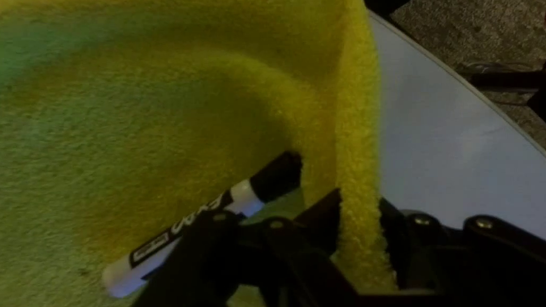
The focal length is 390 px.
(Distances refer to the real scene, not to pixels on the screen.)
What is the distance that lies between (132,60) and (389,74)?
0.128 m

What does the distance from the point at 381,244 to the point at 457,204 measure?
89 millimetres

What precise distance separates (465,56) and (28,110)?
80.0 cm

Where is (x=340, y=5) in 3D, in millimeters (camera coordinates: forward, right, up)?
(170, 30, 65)

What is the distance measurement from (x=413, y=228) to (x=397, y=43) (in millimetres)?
105

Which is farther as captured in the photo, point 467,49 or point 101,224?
point 467,49

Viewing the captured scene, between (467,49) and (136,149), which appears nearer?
(136,149)

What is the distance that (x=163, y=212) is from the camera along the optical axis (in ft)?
0.693

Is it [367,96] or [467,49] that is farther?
[467,49]

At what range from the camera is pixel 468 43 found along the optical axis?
0.784 m

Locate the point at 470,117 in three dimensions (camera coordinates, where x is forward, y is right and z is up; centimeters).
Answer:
(19.6, 10.0, 1.8)

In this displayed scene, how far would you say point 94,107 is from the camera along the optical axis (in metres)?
0.198

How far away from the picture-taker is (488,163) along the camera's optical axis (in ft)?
0.659

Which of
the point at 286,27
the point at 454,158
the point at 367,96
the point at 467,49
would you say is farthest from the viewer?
the point at 467,49

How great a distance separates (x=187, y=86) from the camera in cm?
19.6

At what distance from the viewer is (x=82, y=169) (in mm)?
207

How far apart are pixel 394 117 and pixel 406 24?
0.661 metres

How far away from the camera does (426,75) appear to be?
193 mm

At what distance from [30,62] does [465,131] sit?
8.61 inches

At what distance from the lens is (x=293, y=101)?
19.0cm

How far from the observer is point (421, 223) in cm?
12.5

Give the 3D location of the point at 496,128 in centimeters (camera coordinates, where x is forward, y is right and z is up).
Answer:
(19.7, 11.4, 1.3)

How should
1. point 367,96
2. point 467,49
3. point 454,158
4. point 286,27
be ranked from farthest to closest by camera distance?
point 467,49 > point 454,158 > point 286,27 > point 367,96
